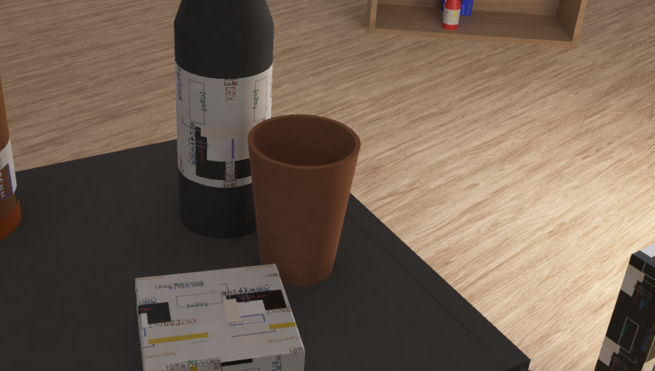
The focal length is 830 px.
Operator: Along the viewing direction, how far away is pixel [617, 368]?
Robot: Around 0.994 meters.
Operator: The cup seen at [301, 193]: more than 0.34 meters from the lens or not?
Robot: Yes.
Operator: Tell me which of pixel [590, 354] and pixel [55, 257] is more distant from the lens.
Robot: Pixel [590, 354].
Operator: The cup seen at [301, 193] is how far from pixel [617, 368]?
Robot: Around 0.673 meters.
